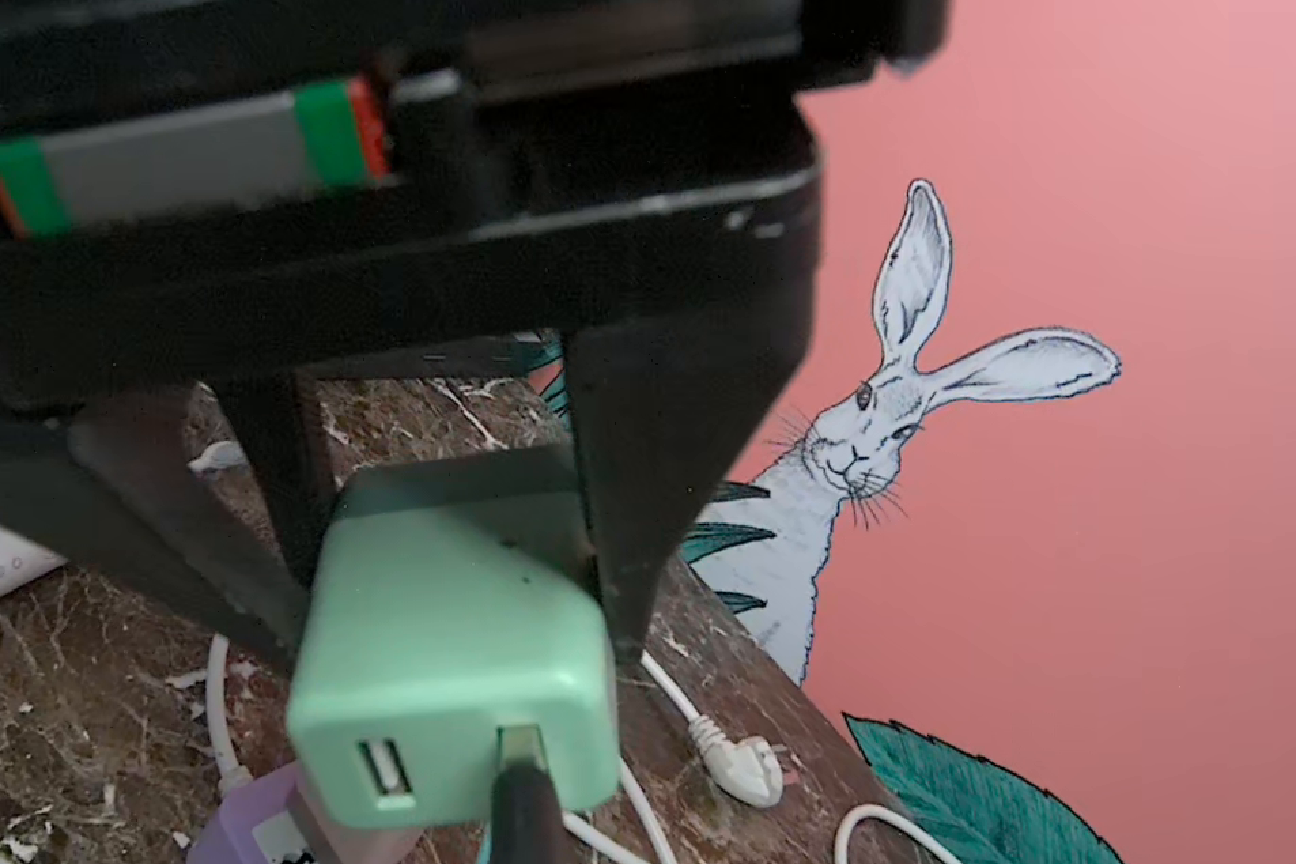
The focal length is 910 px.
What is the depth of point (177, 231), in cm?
6.5
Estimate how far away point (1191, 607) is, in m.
0.522
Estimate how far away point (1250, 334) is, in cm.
49.5
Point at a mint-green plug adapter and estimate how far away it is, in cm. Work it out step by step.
Location: (456, 646)
Opposite edges: (298, 658), (602, 623)
Apparent size = sqrt((602 - 298)^2 + (658 - 623)^2) = 306 px
True size ≈ 3.7 cm
Depth = focal length * true size / apparent size = 910 * 3.7 / 306 = 11.0 cm
